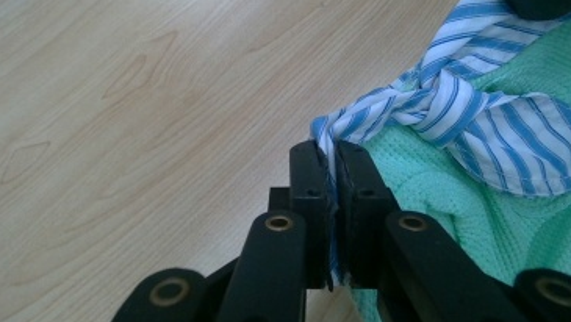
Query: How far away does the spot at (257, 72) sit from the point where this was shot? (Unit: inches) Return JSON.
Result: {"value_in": 7.8}
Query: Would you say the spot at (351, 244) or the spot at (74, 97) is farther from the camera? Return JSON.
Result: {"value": "spot at (74, 97)"}
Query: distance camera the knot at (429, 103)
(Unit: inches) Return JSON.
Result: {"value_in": 3.8}
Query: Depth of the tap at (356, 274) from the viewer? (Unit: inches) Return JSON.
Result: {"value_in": null}
